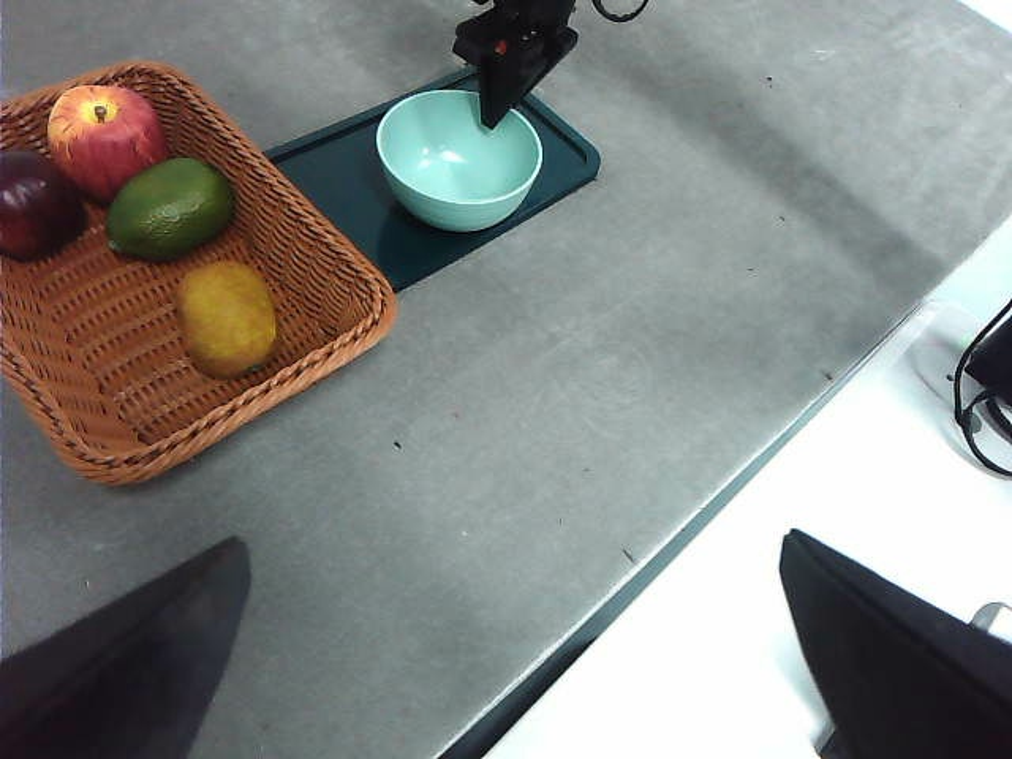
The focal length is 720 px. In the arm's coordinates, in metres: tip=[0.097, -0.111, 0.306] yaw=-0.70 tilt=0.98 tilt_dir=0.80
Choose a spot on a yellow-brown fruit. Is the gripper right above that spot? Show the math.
Yellow-brown fruit: at (226, 317)
Spot straight below the gripper: below the picture
Offset right in the picture ≈ -0.146 m
Offset up in the picture ≈ 0.225 m
Picture right, in the arm's axes = (cos(yaw), sin(yaw)) = (cos(-0.70), sin(-0.70)) = (0.765, -0.644)
Picture up, in the arm's axes = (-sin(yaw), cos(yaw)) = (0.644, 0.765)
Move = offset right × picture right + offset up × picture up = -0.146 × (0.765, -0.644) + 0.225 × (0.644, 0.765) = (0.033, 0.266) m
Goal = tip + move = (0.097, -0.111) + (0.033, 0.266) = (0.130, 0.155) m
Length of the move = √(0.033² + 0.266²) = 0.268 m
Lined up (within 0.02 m)? 0.268 ≥ 0.02, so no
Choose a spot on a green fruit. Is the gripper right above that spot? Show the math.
Green fruit: at (168, 207)
Spot straight below the gripper: below the picture
Offset right in the picture ≈ -0.198 m
Offset up in the picture ≈ 0.303 m
Picture right, in the arm's axes = (cos(yaw), sin(yaw)) = (cos(-0.70), sin(-0.70)) = (0.765, -0.644)
Picture up, in the arm's axes = (-sin(yaw), cos(yaw)) = (0.644, 0.765)
Move = offset right × picture right + offset up × picture up = -0.198 × (0.765, -0.644) + 0.303 × (0.644, 0.765) = (0.044, 0.359) m
Goal = tip + move = (0.097, -0.111) + (0.044, 0.359) = (0.141, 0.248) m
Length of the move = √(0.044² + 0.359²) = 0.362 m
Lined up (within 0.02 m)? 0.362 ≥ 0.02, so no
